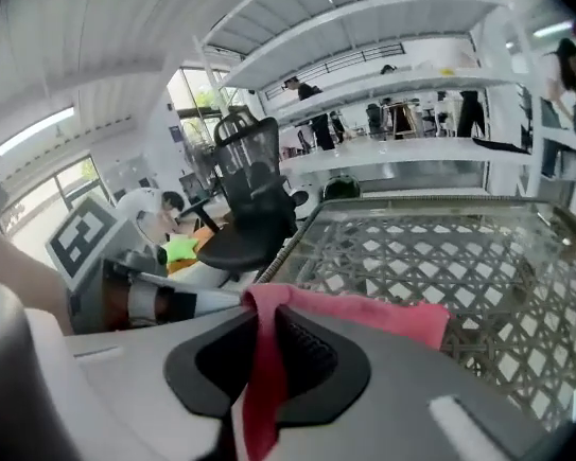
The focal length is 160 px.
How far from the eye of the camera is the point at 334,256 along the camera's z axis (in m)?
0.25

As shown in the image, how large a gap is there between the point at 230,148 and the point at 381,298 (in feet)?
3.73

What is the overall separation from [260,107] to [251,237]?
1.41 metres

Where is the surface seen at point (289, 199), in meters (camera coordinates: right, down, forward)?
(0.008, -0.182, 0.937)

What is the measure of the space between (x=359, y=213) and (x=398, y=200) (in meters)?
0.09

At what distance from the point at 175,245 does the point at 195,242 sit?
17.9 cm

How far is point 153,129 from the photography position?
2.79 metres

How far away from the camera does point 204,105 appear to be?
161.66 inches

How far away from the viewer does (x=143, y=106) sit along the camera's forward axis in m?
2.44

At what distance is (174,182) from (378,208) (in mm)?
4516

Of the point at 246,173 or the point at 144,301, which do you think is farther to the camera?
the point at 246,173

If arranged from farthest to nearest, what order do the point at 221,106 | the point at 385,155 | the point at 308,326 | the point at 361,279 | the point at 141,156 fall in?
the point at 141,156 > the point at 221,106 > the point at 385,155 > the point at 361,279 > the point at 308,326

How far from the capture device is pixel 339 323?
76 millimetres

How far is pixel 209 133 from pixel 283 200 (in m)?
5.27

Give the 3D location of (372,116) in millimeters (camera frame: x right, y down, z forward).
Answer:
(2871, -3744, 4333)

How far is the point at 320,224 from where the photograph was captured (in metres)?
0.34

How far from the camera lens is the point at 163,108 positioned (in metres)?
2.88

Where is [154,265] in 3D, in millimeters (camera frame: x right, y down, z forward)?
(-116, 31, 111)

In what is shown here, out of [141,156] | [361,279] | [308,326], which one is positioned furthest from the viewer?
[141,156]

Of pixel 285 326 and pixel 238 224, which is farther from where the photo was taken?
pixel 238 224

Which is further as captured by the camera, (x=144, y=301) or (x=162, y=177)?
(x=162, y=177)

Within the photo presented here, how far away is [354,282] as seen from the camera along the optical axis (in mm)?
202

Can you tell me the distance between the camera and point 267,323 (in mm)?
93
